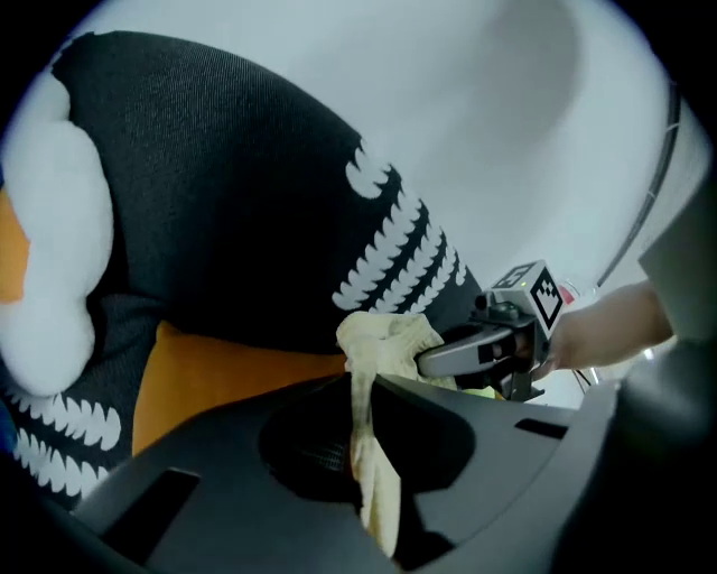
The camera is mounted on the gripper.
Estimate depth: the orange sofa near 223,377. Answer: Roughly 115mm from the viewpoint.
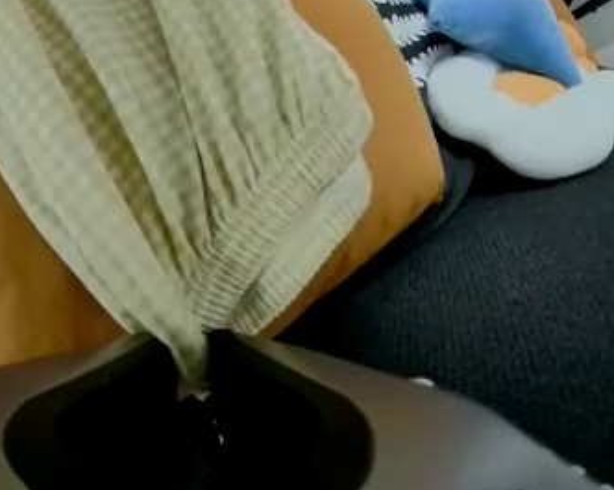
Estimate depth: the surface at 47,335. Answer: Roughly 84mm from the viewpoint.
